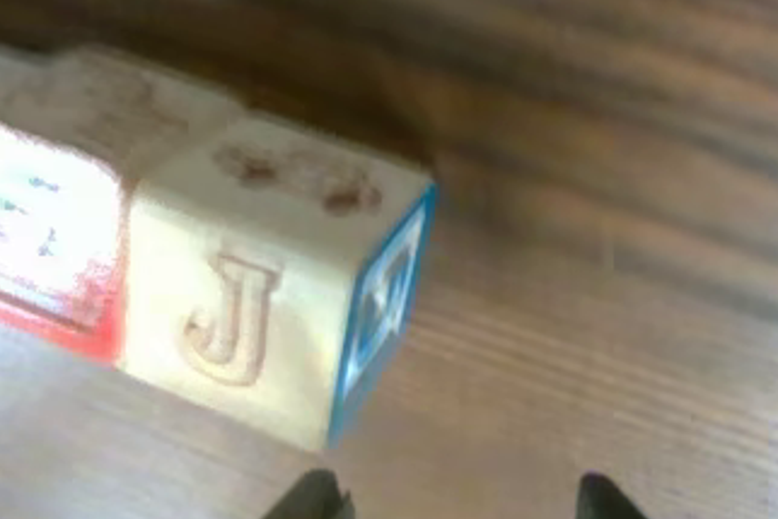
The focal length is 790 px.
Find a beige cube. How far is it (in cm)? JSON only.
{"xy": [279, 216], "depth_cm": 9.4}
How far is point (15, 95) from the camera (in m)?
0.107
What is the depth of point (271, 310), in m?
0.093
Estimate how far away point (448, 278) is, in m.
0.121
